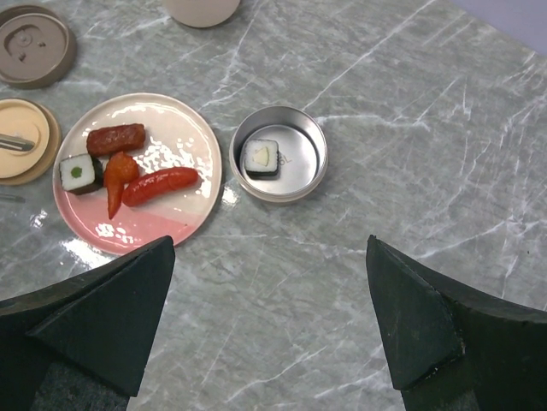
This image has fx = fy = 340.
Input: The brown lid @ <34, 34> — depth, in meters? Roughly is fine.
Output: 0.46
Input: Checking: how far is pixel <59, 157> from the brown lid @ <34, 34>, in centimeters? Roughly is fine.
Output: 19
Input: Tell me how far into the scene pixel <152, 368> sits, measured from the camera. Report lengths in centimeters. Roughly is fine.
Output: 39
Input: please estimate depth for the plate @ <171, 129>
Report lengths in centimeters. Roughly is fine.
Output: 44
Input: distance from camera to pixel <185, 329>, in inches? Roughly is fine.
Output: 16
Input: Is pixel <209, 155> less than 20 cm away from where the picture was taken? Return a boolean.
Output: false
